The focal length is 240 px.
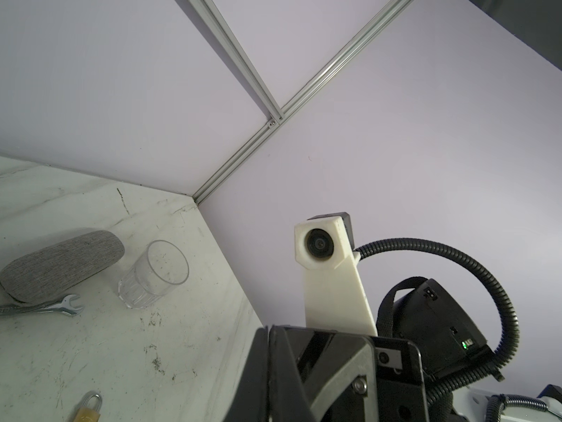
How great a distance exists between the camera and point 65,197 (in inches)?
16.01

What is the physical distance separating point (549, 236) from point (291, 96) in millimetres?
716

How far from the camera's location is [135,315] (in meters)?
0.387

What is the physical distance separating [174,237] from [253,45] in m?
0.456

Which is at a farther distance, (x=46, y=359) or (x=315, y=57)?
(x=315, y=57)

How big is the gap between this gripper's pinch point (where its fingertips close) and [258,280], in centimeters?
69.3

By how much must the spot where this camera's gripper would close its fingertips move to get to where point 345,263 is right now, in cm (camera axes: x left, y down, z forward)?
(-4.8, -1.6, 6.8)

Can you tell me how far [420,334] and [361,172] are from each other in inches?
21.73

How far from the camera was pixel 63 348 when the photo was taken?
0.286m

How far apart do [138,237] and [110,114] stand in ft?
0.760

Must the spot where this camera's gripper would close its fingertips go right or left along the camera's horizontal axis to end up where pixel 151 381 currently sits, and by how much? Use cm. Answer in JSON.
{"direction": "left", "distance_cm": 18.8}

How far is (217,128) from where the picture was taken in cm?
65.1

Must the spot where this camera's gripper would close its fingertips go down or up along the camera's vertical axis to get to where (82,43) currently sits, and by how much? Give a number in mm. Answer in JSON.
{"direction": "up", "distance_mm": 278}

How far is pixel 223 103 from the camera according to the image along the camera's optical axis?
0.589m

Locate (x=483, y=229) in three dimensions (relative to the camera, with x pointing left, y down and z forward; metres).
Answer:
(-0.499, 0.042, 0.606)

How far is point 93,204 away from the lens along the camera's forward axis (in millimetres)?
448

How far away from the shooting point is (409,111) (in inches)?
26.27

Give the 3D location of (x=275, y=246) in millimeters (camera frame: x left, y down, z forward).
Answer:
(19, 105, 758)

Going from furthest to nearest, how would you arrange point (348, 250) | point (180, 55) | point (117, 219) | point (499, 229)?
point (499, 229), point (117, 219), point (180, 55), point (348, 250)

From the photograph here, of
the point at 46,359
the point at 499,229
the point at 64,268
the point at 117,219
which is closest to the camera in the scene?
the point at 46,359

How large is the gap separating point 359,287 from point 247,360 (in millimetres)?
106

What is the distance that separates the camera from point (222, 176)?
809 mm

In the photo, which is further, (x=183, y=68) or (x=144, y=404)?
(x=183, y=68)

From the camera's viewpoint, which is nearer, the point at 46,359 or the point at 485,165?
the point at 46,359

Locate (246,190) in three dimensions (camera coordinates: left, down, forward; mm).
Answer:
(118, -64, 799)

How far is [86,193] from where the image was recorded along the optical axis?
0.448 m

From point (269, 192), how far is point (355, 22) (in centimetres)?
50.3
